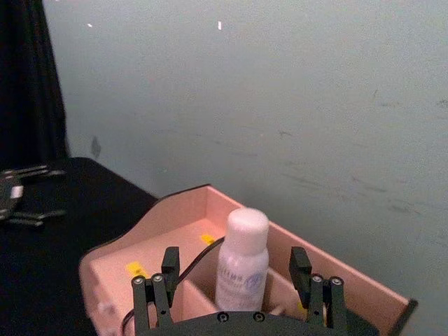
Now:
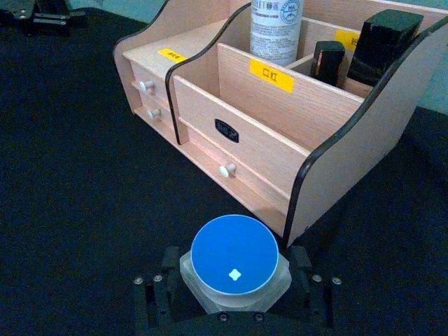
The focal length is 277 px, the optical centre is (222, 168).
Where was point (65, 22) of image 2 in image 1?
[41, 222]
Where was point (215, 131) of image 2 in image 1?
out of view
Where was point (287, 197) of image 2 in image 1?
out of view
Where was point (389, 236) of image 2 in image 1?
out of view
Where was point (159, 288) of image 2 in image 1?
on the gripper
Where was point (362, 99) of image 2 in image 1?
out of view
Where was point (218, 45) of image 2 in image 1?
[184, 283]
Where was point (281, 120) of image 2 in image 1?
out of view
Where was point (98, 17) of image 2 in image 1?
[88, 171]
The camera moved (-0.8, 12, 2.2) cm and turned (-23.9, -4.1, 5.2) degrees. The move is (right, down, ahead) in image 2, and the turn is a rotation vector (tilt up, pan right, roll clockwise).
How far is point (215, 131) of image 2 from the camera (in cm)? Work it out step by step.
Same point in image 1: out of view, so can't triangulate
Depth by eye: about 24.9 cm
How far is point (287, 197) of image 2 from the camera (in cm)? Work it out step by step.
Same point in image 1: out of view, so can't triangulate
Depth by eye: about 20.9 cm
